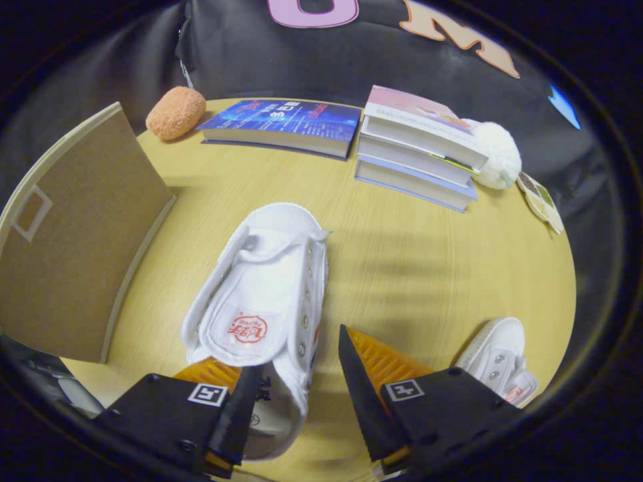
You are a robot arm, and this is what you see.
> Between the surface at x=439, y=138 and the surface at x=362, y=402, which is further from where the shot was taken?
surface at x=439, y=138
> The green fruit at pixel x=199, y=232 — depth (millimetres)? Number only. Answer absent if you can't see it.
absent
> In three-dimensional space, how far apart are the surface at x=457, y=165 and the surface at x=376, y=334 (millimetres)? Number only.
236
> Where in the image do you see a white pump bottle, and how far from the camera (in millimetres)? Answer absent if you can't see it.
absent
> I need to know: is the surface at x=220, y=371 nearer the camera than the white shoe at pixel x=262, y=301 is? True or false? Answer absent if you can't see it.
True.
